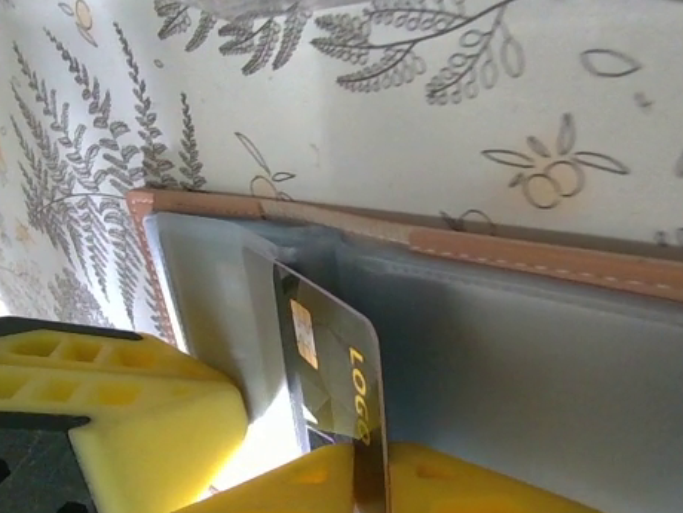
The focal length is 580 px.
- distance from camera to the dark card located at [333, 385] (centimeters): 10.3
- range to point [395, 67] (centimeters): 8.7
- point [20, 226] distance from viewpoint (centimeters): 26.8
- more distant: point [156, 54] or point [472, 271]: point [156, 54]
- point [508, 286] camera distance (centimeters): 8.8
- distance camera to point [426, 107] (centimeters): 8.6
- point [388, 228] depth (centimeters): 10.1
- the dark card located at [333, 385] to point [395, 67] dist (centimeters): 5.4
